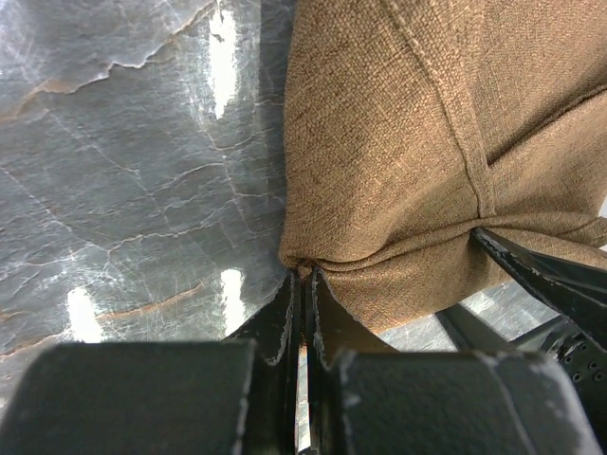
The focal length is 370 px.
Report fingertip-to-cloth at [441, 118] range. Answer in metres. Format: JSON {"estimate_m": 0.079}
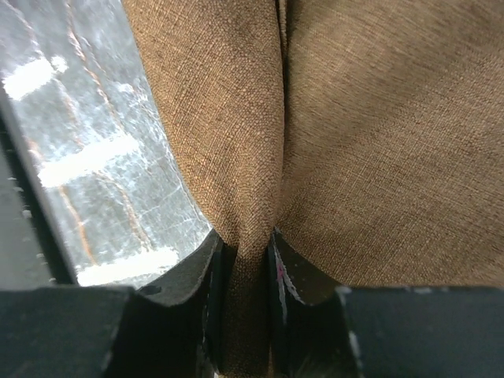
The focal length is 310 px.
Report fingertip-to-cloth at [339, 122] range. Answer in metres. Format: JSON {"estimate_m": 0.066}
